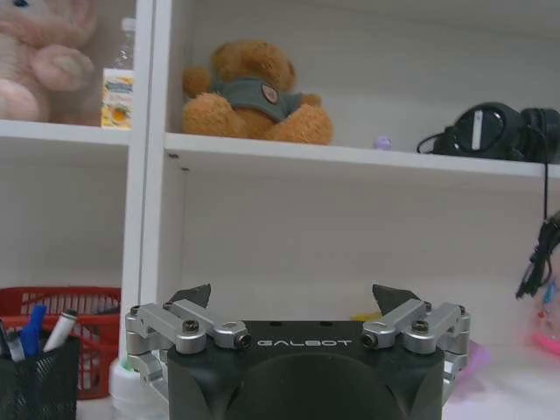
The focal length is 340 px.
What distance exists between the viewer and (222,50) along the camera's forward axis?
23.18 inches

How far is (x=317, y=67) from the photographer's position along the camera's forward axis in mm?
668

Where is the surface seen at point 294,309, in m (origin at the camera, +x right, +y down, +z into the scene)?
(0.036, 0.187, 0.665)

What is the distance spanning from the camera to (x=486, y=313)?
730mm

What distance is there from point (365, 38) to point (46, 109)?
0.585m

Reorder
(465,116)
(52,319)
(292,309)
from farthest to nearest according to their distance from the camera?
(292,309)
(465,116)
(52,319)

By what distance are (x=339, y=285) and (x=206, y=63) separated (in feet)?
1.619

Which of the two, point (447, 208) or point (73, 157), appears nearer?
point (73, 157)

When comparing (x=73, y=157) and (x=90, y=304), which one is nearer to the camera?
(x=73, y=157)

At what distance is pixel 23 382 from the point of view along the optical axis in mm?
329

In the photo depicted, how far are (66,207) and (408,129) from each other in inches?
26.19

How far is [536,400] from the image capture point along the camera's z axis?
1.680 feet

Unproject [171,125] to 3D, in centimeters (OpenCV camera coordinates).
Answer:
(-13.3, -11.2, 43.9)

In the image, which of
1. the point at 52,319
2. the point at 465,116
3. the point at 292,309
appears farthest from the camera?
the point at 292,309

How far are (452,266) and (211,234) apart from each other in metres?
0.503

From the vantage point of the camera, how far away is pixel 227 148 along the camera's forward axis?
404mm

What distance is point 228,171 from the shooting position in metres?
0.583

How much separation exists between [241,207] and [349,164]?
0.265 meters

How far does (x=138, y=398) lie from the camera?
388 millimetres

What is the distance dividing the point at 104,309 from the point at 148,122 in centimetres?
37.2

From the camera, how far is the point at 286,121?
1.577ft

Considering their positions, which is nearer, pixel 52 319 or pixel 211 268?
pixel 52 319

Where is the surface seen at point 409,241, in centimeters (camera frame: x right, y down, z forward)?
(27.2, 6.0, 70.0)
